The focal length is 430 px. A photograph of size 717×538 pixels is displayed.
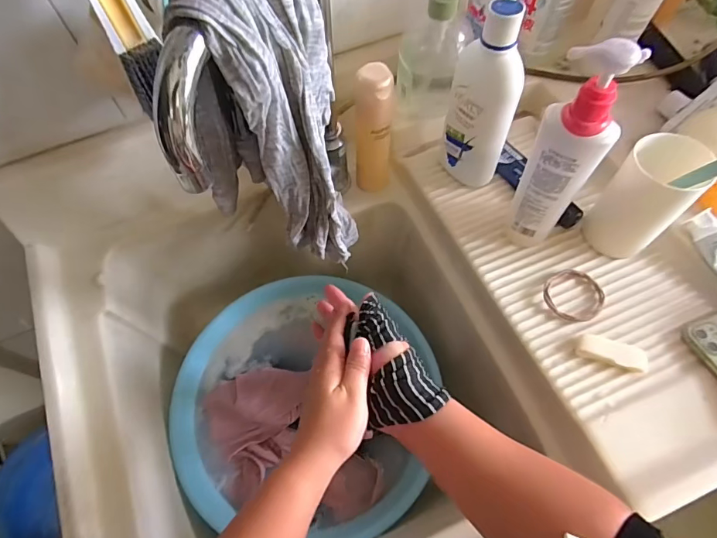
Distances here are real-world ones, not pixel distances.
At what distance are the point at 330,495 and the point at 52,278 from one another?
0.432 metres

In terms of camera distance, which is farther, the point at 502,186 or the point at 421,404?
the point at 502,186

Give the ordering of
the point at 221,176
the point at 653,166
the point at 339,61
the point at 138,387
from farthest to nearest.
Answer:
the point at 339,61
the point at 138,387
the point at 653,166
the point at 221,176

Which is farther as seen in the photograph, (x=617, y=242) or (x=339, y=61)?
(x=339, y=61)

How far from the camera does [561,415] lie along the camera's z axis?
41.7 cm

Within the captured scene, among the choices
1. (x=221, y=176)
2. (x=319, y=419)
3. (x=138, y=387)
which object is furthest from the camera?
(x=138, y=387)

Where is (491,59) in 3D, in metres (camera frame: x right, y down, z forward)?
(0.122, -0.192, 0.415)

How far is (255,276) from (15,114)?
1.264 ft

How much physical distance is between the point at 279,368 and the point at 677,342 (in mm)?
446

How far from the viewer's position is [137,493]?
0.429 m

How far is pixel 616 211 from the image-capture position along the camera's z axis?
462 millimetres

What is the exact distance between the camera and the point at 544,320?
0.450 metres

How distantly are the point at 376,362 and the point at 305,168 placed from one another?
0.557 ft

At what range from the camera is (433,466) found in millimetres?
345

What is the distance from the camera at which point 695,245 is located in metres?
0.471

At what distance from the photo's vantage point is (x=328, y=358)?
1.200ft

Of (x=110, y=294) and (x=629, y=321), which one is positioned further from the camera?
(x=110, y=294)

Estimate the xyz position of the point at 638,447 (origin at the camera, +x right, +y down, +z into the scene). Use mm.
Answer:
(246, 158, 387)

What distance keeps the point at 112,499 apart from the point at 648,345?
0.548 m

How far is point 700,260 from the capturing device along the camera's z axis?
0.467 metres

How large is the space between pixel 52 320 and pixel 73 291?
0.042 meters

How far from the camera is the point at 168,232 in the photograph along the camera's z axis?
58.4 cm

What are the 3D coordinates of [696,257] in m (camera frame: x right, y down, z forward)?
(0.353, -0.011, 0.471)
